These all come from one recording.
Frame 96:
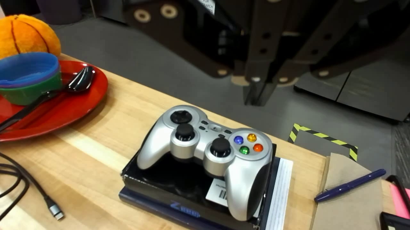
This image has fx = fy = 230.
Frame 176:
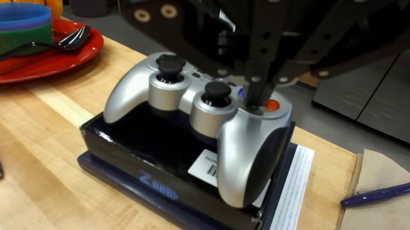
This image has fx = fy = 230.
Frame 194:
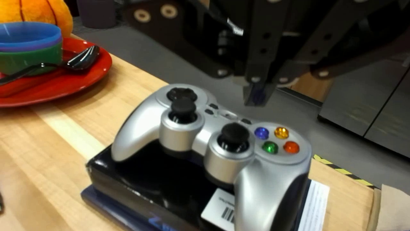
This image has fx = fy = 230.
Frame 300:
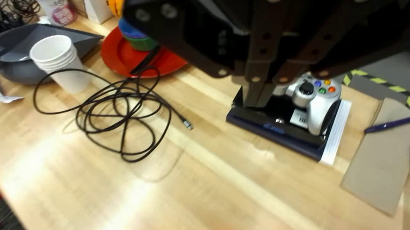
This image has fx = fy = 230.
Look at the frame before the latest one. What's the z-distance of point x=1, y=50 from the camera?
About 26.9 cm from the camera.
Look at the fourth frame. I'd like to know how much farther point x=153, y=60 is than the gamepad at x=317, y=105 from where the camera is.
It's 17.5 cm deeper.
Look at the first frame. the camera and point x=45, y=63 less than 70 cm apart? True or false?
True
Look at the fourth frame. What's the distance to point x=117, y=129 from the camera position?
I'd say 43.1 cm.
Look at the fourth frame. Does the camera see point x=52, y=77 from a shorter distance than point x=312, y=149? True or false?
False
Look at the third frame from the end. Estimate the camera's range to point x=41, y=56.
Approximately 38.6 cm.
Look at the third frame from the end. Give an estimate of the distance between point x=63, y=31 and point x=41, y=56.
10.1 cm or so.
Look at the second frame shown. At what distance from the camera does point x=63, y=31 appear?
Roughly 46.0 cm.
